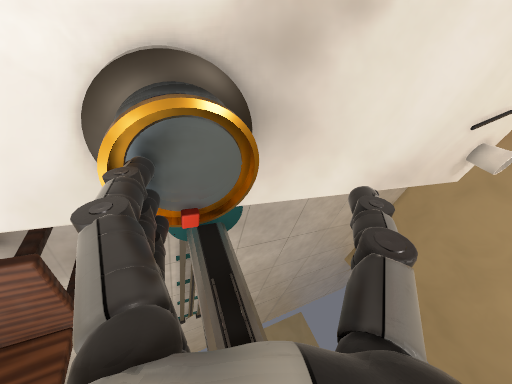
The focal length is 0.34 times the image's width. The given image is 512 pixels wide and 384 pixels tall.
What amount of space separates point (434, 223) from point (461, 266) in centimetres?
52.1

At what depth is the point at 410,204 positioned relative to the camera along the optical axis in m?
2.60

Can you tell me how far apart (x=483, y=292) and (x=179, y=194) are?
3.35 meters

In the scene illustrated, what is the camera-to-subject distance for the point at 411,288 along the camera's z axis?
0.222 ft

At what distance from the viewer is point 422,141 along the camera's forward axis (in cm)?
42.0

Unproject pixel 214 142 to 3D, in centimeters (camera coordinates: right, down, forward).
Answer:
(-3.2, -3.8, 14.6)

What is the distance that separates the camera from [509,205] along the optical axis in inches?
73.26

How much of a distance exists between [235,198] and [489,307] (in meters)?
3.35

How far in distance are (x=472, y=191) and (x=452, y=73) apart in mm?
2702

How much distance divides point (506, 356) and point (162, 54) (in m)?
3.67

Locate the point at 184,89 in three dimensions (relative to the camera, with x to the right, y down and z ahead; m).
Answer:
(-0.051, -0.073, 0.135)

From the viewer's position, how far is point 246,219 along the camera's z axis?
64.70 inches

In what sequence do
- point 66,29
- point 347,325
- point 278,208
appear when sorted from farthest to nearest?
1. point 278,208
2. point 66,29
3. point 347,325

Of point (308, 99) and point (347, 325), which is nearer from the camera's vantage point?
point (347, 325)

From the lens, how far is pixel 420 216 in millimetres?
2510

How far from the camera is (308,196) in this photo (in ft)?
1.25

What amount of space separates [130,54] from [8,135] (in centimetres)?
12.4

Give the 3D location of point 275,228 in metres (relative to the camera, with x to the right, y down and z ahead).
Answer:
(0.198, 0.371, 1.927)

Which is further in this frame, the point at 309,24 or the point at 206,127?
the point at 309,24

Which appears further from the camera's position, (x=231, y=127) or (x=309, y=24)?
(x=309, y=24)

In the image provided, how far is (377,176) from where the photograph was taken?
0.44m

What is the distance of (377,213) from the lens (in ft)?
0.34

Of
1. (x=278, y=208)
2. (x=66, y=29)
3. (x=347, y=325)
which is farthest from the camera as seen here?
(x=278, y=208)
